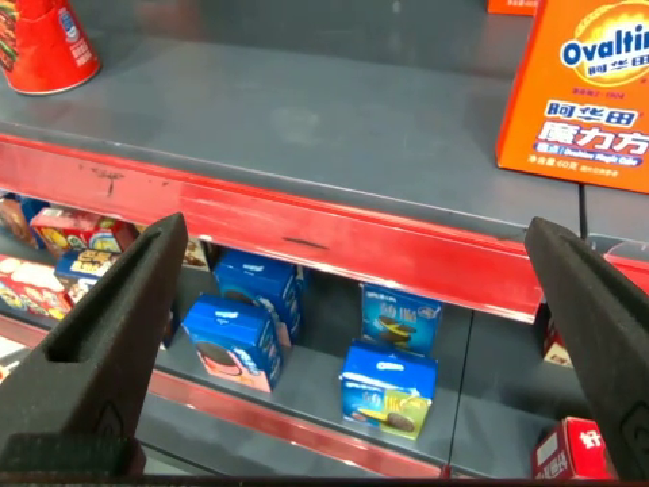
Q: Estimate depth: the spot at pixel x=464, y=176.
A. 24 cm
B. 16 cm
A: A
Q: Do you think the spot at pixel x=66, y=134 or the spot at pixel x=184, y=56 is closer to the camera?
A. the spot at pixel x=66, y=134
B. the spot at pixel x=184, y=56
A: A
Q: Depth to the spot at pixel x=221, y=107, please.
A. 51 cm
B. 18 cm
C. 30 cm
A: C
